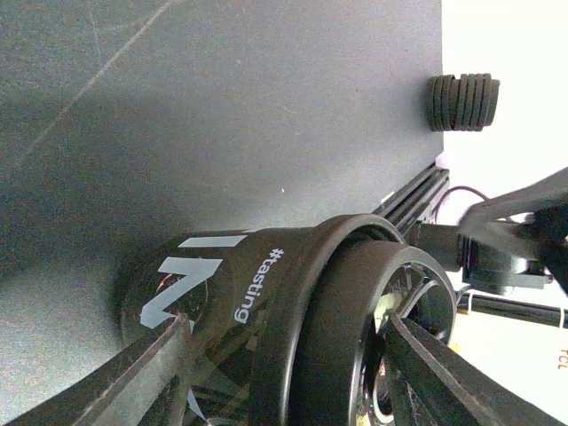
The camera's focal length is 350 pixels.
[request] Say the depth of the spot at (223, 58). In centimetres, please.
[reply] 18.5
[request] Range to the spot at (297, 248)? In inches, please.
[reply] 3.9
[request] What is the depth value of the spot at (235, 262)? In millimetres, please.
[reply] 109
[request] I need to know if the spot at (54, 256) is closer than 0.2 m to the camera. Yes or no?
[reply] yes
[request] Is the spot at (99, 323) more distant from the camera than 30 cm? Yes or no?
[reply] no
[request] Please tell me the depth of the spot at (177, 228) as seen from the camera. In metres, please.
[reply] 0.168
